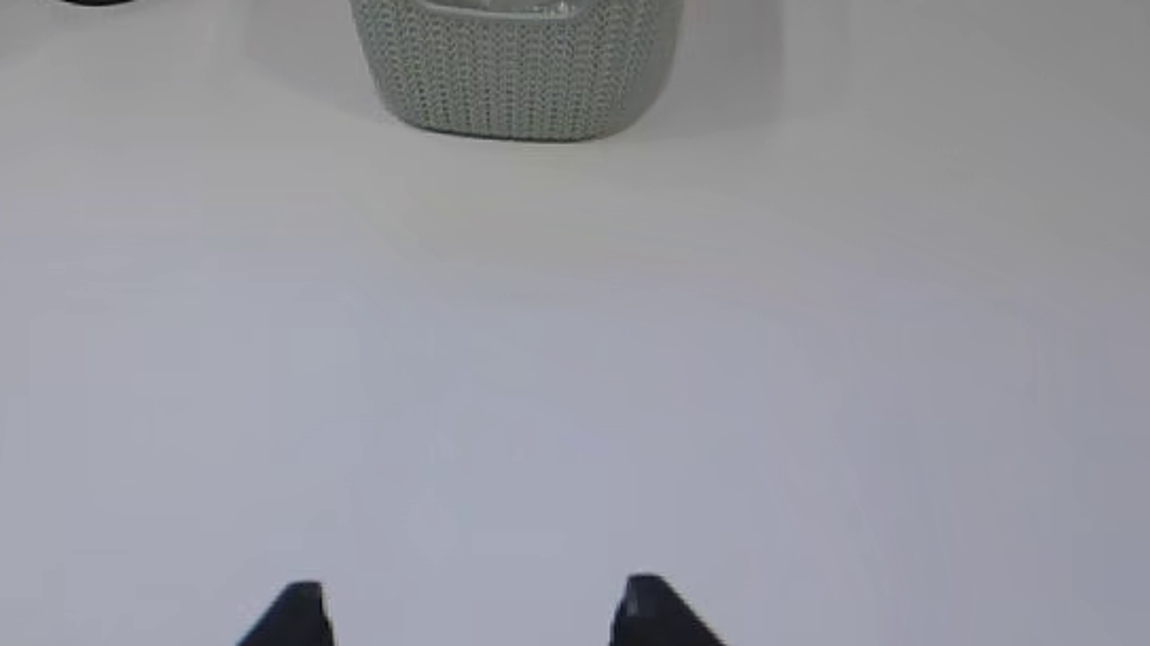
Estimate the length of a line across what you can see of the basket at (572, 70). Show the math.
Real size ≈ 14.5 cm
Edges: (358, 31), (676, 31)
Size in pixels = 676 − 358 = 318 px
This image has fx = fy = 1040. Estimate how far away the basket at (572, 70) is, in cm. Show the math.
Distance from the camera = focal length × real size / size in pixels = 1040 × 14.5 / 318 = 47.4 cm
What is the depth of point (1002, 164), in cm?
48.4
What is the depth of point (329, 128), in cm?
50.6
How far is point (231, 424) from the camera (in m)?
0.400
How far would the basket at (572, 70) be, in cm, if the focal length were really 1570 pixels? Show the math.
Distance from the camera = focal length × real size / size in pixels = 1570 × 14.5 / 318 = 71.6 cm
